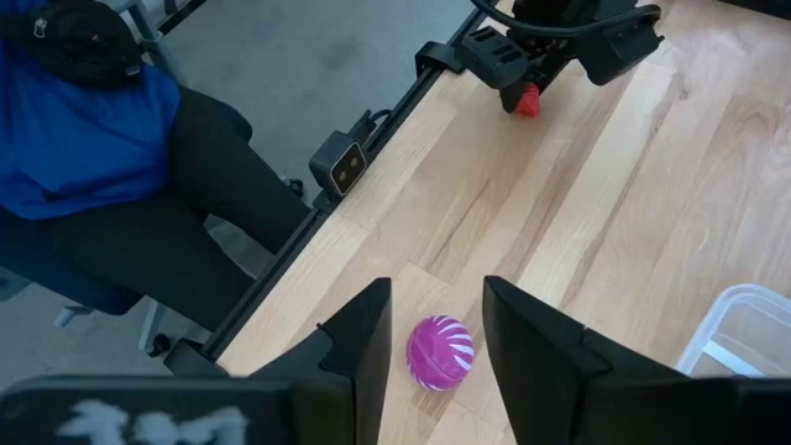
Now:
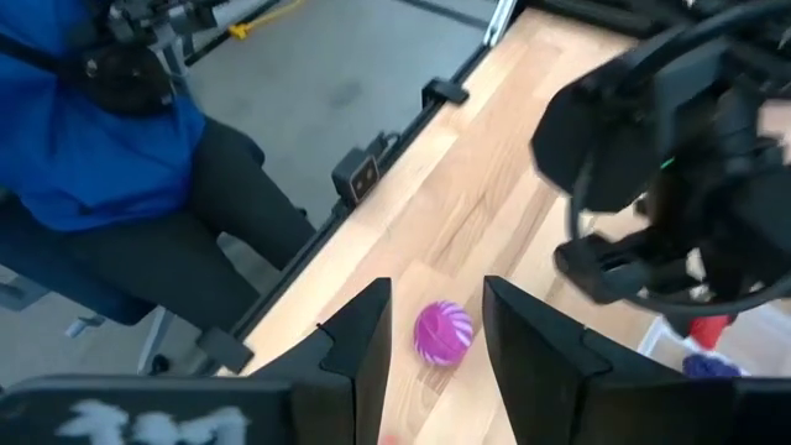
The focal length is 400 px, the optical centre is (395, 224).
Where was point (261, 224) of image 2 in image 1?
[248, 205]
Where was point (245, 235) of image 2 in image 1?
[234, 217]
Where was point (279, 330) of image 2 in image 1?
[257, 346]
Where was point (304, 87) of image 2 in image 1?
[295, 47]
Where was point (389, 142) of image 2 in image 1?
[378, 122]
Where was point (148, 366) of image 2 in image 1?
[149, 346]
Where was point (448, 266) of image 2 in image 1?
[445, 270]
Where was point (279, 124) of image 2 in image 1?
[270, 88]
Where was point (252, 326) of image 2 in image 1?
[227, 341]
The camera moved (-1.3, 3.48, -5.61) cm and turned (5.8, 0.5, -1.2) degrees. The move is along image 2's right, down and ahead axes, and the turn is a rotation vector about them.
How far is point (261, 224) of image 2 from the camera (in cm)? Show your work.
In image 1: (248, 205)
Lens distortion: small
Corrected for the turn = (248, 205) rotated by (-5.8, -0.5, 1.2) degrees = (244, 242)
Shift in y = 242 - 224 = 18 px
Pixels from centre = 242 - 224 = 18 px
Depth = (focal length × move down - pixels from centre × move ahead) / shift = (400 × 3.48 - 18 × (-5.61)) / 18 = (1392 - (-100.98)) / 18 = 1492.98 / 18 = 82.9 cm
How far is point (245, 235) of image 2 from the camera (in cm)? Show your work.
In image 1: (234, 217)
Lens distortion: small
Corrected for the turn = (234, 217) rotated by (-5.8, -0.5, 1.2) degrees = (229, 254)
Shift in y = 254 - 235 = 19 px
Pixels from centre = 254 - 224 = 30 px
Depth = (focal length × move down - pixels from centre × move ahead) / shift = (400 × 3.48 - 30 × (-5.61)) / 19 = (1392 - (-168.3)) / 19 = 1560.3 / 19 = 82.1 cm
